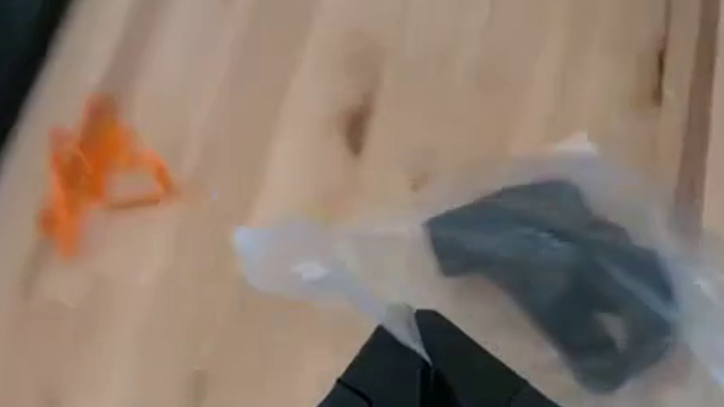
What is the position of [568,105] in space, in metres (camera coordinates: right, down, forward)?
(0.081, -0.038, 0.228)

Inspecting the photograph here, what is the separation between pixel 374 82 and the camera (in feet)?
0.872

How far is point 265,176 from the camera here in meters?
0.266

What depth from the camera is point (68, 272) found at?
0.285 m

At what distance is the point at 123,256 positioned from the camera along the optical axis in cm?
27.6

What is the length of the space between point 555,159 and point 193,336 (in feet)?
0.545

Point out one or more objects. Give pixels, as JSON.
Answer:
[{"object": "clear plastic bag", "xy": [539, 253]}]

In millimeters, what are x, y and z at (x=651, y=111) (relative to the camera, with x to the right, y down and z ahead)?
(108, -34, 215)

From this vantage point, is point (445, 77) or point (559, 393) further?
point (445, 77)

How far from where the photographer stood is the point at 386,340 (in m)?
0.088

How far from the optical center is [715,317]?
0.584 feet

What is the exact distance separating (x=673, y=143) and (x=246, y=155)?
0.180 metres

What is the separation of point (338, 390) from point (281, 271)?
174 millimetres

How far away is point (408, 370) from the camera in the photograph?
0.077 metres

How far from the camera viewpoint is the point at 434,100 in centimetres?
25.0

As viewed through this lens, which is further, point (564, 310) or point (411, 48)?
point (411, 48)

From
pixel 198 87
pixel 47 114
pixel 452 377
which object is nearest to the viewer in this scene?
pixel 452 377

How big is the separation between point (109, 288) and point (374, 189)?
0.449 feet
